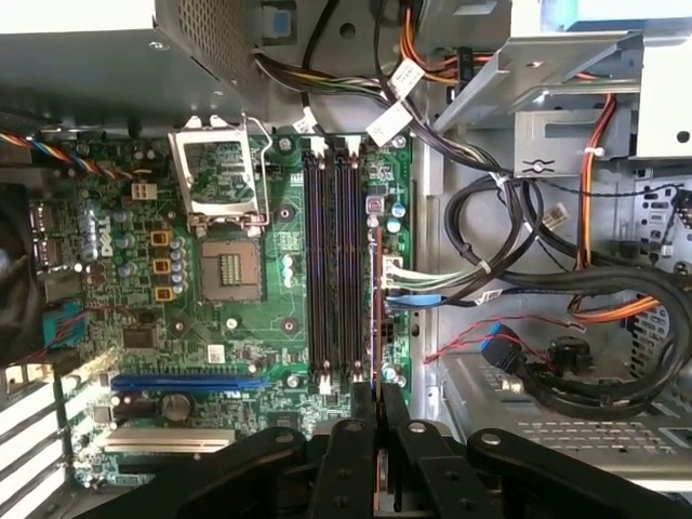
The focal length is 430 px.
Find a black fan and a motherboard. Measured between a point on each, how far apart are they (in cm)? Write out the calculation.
Black fan: pixel (20, 294), depth ≈ 22.6 cm
Motherboard: pixel (217, 330), depth ≈ 28.8 cm
Gap across the image ≈ 9.3 cm
Depth gap = 28.8 - 22.6 = 6.2 cm
Straight-line distance = √(gap across the image² + depth gap²) = √(9.3² + 6.2²) = 11.2 cm
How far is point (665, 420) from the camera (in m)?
0.200
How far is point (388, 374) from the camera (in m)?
0.284
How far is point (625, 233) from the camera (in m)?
0.281
